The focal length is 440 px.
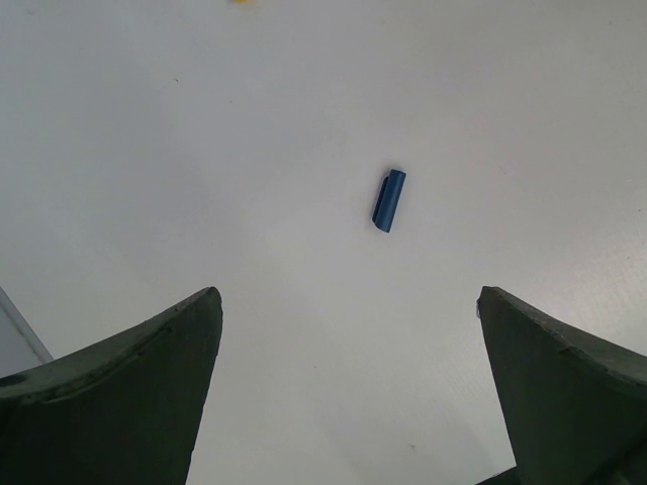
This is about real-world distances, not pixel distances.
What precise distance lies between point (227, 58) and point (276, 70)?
37mm

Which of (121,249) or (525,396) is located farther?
(121,249)

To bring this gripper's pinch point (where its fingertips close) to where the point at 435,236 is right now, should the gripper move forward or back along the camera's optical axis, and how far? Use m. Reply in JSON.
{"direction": "forward", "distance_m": 0.148}

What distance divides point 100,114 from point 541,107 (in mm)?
318

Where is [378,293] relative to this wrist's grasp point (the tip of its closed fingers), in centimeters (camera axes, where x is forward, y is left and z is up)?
(16.5, -3.1, -1.9)

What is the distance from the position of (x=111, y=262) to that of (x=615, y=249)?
0.374 metres

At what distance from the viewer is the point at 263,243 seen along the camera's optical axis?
0.329 m

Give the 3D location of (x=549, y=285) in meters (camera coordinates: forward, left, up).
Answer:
(0.284, -0.154, -0.029)

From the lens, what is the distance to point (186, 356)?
0.120 metres

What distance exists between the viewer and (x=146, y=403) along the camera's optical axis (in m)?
0.097

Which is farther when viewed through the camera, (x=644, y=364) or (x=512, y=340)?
(x=512, y=340)

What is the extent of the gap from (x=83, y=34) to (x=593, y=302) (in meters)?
0.413

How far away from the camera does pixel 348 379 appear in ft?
1.089

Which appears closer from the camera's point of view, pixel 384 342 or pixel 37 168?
pixel 384 342

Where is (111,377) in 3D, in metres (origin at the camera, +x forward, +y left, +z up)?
(0.084, 0.039, -0.025)

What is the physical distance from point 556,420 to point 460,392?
23.9 cm

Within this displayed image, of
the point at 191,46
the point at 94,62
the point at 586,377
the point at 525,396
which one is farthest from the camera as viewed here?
the point at 94,62

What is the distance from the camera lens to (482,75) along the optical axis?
0.272 metres

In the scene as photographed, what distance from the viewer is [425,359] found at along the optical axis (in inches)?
12.37

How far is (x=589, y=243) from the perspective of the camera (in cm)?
27.3

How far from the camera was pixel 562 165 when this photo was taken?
0.883 feet

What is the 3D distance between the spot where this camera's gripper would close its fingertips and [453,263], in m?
0.169

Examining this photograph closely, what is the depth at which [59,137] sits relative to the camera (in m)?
0.355

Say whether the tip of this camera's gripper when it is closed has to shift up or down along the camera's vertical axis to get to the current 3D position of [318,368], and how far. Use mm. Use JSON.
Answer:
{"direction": "down", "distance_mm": 79}

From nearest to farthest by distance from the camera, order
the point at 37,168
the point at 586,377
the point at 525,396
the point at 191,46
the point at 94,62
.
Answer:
the point at 586,377 < the point at 525,396 < the point at 191,46 < the point at 94,62 < the point at 37,168

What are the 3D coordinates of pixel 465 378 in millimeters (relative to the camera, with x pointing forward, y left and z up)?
(309, -104, -99)

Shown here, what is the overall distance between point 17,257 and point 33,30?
0.182m
